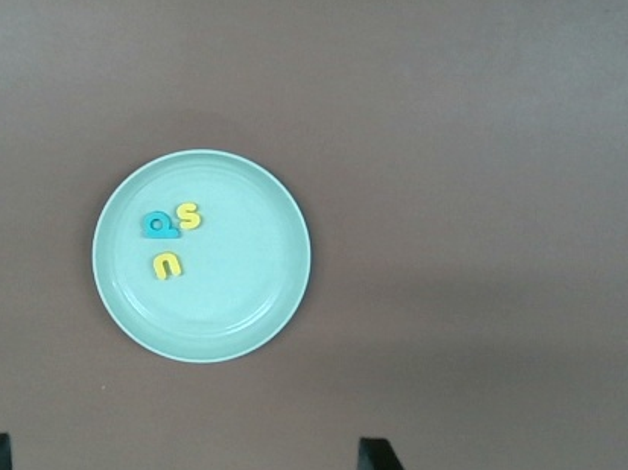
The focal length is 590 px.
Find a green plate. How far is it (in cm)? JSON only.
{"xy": [241, 311], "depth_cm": 56.6}
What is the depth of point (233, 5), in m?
0.522
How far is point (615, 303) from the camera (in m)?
0.571
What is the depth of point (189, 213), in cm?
54.6
